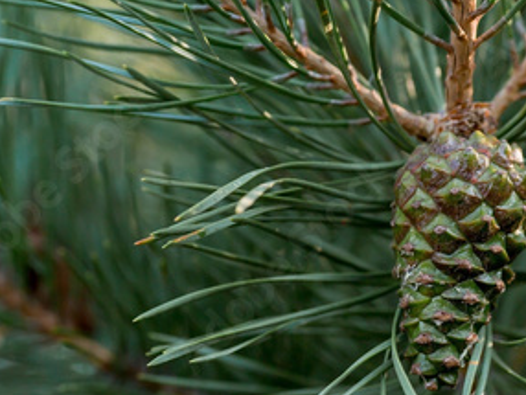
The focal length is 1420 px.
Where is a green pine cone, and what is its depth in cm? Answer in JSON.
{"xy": [457, 245], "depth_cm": 26.2}
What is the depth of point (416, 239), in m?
0.263
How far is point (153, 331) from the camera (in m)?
0.363
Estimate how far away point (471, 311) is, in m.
0.262
